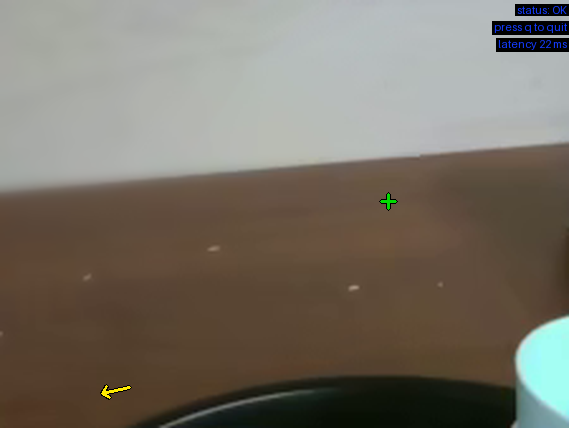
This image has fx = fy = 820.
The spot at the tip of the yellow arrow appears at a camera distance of 38.5 cm.
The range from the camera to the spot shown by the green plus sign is 60.4 cm.
